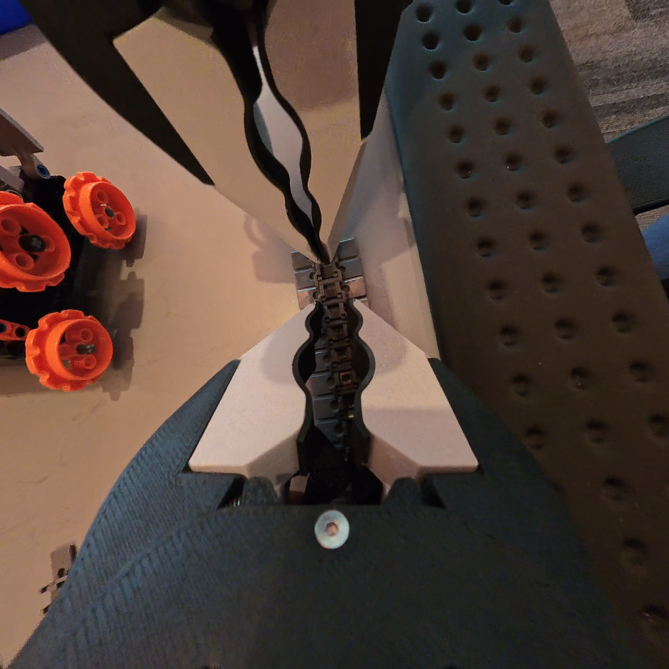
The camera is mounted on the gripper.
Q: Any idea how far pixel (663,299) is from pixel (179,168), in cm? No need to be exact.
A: A string stretched from pixel (663,299) to pixel (179,168) would measure 27cm.
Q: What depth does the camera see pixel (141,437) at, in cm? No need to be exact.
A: Pixel (141,437) appears at a camera distance of 16cm.
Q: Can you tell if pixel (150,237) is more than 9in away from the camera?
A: no
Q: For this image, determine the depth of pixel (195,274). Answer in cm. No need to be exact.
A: In camera coordinates, pixel (195,274) has a depth of 17cm.
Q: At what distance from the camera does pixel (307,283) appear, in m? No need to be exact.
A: Relative to the camera, pixel (307,283) sits at a depth of 0.16m.
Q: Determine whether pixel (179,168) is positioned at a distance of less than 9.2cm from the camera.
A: no
